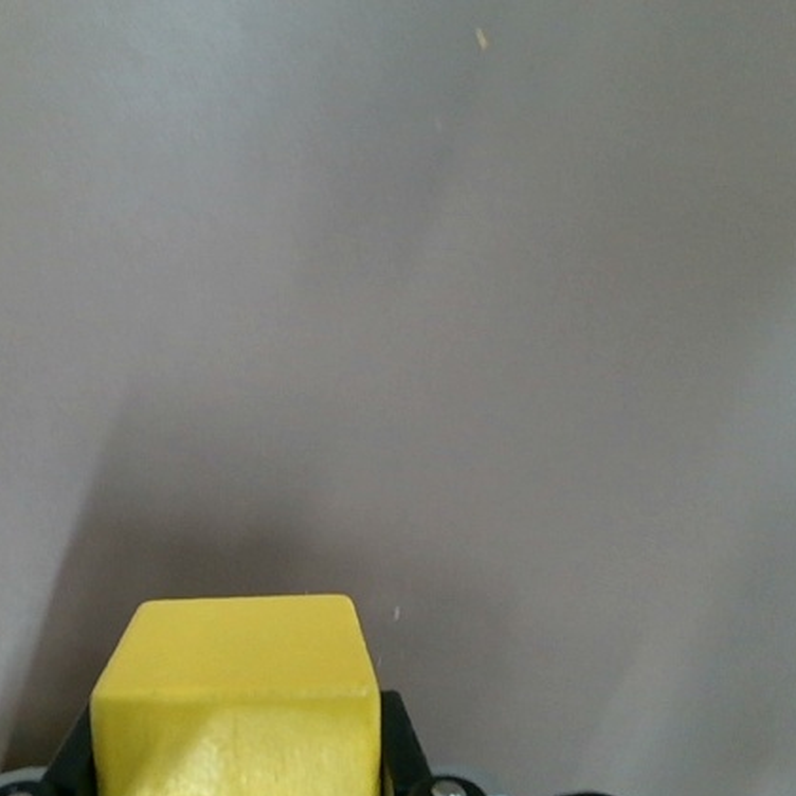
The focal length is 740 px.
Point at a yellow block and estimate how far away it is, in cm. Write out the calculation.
Pixel: (234, 705)
Endpoints: (95, 752), (378, 752)
Span in the image = 378 - 95 = 283 px
True span ≈ 4.7 cm
Distance = focal length × true span / span in the image = 740 × 4.7 / 283 = 12.3 cm
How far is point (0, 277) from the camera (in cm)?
36.0
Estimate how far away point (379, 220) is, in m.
0.381
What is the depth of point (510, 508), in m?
0.430
